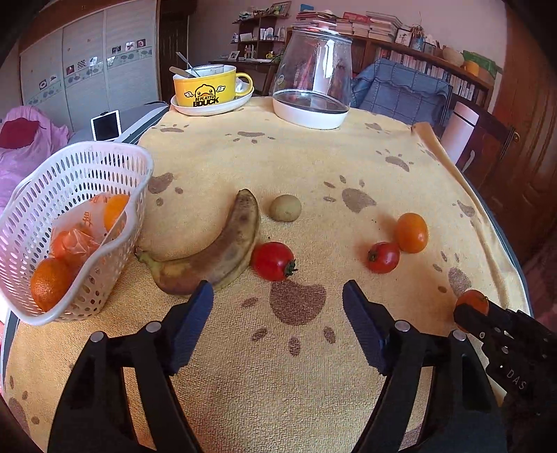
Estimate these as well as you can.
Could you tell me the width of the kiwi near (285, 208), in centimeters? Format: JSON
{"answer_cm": 3.0}

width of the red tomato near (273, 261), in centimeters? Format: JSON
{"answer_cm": 3.2}

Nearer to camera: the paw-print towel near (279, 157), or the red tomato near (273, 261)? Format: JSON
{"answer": "red tomato"}

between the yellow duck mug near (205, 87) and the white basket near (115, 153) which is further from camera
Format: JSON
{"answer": "yellow duck mug"}

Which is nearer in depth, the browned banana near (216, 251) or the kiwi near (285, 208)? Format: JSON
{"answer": "browned banana"}

